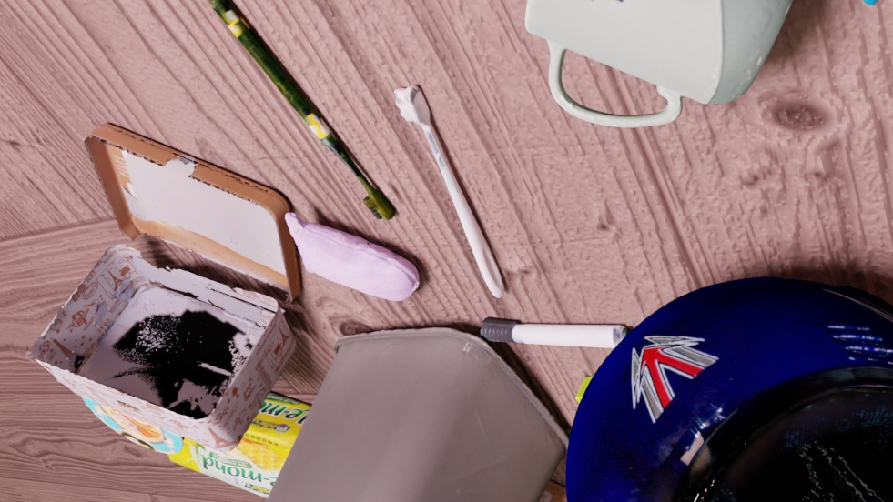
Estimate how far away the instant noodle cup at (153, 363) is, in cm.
84.5
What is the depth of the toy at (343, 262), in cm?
66.5
